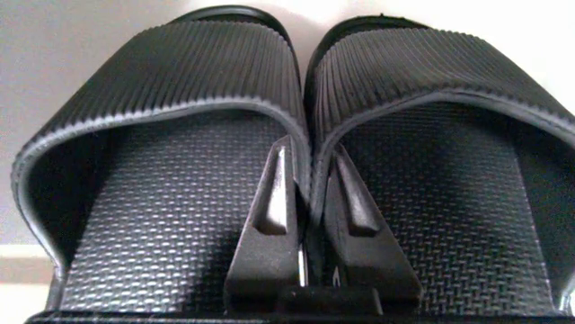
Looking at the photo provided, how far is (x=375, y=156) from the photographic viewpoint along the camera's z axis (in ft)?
0.692

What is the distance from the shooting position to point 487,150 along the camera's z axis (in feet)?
0.633

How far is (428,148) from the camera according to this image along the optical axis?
0.670 feet
